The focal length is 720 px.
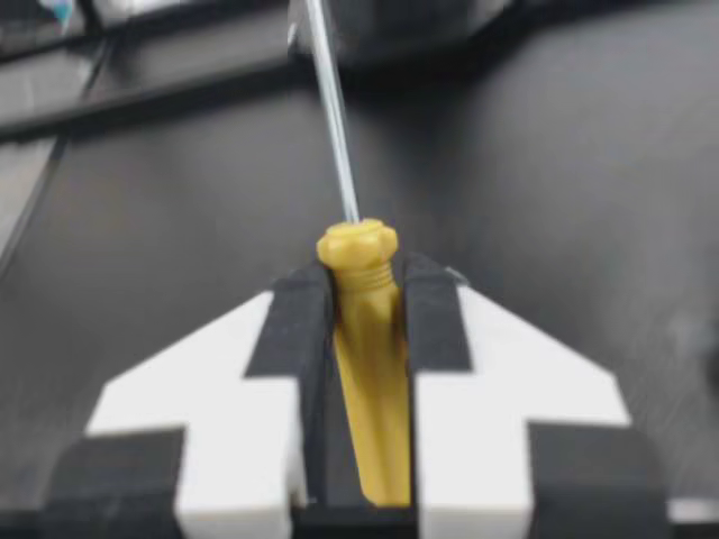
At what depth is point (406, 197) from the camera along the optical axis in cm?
44.4

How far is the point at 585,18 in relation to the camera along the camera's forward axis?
552mm

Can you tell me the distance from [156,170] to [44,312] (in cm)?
14.6

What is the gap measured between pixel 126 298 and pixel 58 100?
1.039ft

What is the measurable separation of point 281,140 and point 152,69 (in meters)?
0.219

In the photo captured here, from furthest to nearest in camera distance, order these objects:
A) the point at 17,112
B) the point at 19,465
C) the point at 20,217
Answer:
the point at 17,112 → the point at 20,217 → the point at 19,465

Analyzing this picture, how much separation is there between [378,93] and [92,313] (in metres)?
0.261

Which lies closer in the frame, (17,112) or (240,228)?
(240,228)

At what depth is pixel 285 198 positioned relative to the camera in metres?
0.471

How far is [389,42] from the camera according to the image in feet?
1.772

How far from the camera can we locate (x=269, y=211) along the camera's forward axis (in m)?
0.463

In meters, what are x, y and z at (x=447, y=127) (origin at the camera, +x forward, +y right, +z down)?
(0.486, 0.062, -0.104)

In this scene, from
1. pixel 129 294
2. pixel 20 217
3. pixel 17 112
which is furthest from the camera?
pixel 17 112

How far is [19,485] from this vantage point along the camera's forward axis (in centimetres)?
34.6

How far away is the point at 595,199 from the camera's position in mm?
403

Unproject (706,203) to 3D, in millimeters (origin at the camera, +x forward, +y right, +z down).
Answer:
(384, 188, -41)

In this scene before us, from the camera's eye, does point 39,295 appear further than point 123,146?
No

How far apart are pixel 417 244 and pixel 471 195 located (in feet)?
0.161

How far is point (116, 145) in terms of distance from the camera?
1.897 ft

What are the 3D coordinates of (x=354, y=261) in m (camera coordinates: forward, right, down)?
(0.122, 0.000, -0.003)

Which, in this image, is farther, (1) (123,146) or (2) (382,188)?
(1) (123,146)

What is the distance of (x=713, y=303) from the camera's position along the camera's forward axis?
33.7 cm

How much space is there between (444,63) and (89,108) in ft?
1.007
